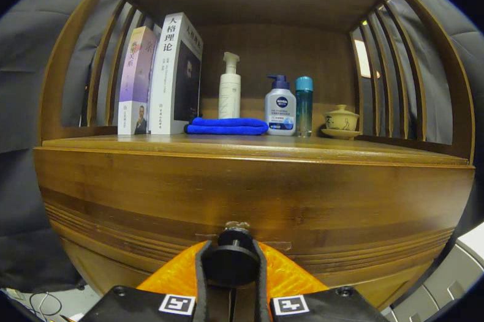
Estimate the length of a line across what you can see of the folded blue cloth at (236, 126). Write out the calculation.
Actual size ≈ 13.5 cm
Endpoints: (187, 126), (268, 126)
Size in pixels = 268 - 187 = 81 px
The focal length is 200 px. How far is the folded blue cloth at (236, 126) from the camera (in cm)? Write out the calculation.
Distance = focal length × actual size / size in pixels = 200 × 13.5 / 81 = 33.3 cm
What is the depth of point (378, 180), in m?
0.121
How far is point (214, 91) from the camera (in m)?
0.468
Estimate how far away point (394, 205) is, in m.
0.122
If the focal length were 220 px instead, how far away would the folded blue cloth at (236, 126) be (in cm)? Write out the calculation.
Distance = focal length × actual size / size in pixels = 220 × 13.5 / 81 = 36.7 cm
